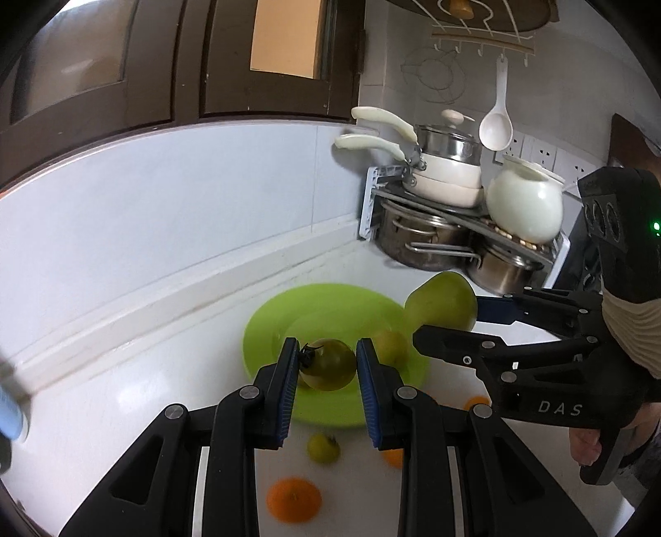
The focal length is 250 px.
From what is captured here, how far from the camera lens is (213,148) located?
0.263 meters

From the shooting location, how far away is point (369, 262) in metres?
0.485

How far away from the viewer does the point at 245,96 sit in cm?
30.4

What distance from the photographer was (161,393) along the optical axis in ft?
0.704

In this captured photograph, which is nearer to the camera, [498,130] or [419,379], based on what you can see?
[419,379]

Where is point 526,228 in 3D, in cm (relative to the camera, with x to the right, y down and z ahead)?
(31.6, -8.2, 30.7)

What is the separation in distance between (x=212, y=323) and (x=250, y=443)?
28.7 centimetres

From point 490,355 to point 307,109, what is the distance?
0.480 m

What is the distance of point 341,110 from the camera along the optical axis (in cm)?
45.2

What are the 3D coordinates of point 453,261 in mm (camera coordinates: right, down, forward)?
(256, -39, 471)

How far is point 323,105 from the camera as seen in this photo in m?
0.418

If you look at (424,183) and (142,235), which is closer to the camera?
(142,235)

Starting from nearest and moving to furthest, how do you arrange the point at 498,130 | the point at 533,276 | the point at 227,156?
the point at 227,156
the point at 498,130
the point at 533,276

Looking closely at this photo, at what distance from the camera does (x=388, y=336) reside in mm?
255

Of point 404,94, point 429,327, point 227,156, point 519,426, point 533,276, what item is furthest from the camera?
point 404,94

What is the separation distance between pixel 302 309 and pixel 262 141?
0.242m

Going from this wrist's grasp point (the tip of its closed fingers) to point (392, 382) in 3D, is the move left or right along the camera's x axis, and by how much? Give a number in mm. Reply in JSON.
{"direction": "right", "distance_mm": 24}

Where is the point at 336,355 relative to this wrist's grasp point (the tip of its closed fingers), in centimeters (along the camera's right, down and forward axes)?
(0.4, 0.0, -1.7)

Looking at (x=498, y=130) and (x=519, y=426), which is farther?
(x=498, y=130)

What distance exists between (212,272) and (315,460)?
27.6cm

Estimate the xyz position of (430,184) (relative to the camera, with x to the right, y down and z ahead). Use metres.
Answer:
(0.184, -0.171, 0.406)

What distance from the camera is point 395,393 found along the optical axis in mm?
77

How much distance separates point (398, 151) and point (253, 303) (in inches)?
14.04

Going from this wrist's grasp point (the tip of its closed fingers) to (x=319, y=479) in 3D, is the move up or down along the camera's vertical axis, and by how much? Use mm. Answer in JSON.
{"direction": "down", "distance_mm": 136}

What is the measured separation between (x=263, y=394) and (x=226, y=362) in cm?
22.0

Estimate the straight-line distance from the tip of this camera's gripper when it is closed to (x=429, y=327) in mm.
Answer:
58

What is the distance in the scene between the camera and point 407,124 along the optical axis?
362 mm
